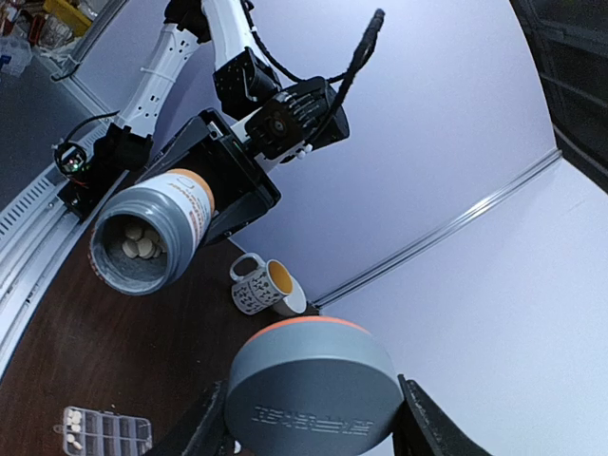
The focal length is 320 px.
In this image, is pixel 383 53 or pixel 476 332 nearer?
pixel 383 53

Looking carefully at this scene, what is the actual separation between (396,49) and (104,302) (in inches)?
29.46

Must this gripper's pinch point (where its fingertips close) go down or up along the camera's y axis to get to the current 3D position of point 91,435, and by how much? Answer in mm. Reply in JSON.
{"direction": "down", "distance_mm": 214}

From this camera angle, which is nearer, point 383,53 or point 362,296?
point 383,53

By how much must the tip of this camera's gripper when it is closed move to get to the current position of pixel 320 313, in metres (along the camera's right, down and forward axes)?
(0.038, 0.235, 0.954)

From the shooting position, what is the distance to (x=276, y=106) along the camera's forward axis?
0.198 metres

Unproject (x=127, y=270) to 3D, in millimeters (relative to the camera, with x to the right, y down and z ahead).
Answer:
(-85, 21, 135)

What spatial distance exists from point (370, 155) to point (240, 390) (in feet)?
2.486

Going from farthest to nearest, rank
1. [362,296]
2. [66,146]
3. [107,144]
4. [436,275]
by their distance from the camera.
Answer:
[362,296], [436,275], [66,146], [107,144]

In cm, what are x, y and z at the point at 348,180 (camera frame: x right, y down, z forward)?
(10.1, -11.7, 81.7)

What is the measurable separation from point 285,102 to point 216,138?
73mm

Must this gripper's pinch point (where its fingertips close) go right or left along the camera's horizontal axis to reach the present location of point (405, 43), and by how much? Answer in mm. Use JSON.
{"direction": "right", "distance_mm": 211}

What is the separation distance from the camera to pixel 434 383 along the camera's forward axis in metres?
0.667

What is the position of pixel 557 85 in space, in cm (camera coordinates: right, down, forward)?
(245.9, -139.3, 231.7)

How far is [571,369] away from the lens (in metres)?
0.472

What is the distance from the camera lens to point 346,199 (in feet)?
2.795

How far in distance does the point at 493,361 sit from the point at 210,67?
91.3 cm

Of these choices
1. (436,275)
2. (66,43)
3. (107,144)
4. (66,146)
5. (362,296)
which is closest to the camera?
(107,144)

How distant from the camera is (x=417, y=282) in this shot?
89.7 centimetres

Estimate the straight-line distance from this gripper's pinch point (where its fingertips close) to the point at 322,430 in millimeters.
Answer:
17

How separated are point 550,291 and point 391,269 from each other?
0.494 m

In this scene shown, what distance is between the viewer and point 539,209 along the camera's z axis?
0.764m

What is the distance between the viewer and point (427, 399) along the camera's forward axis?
0.075 meters

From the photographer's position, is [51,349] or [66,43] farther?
[66,43]

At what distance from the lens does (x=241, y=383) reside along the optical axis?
7.2 cm

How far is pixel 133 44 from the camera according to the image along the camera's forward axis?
0.557m

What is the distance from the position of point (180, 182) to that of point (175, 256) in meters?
0.049
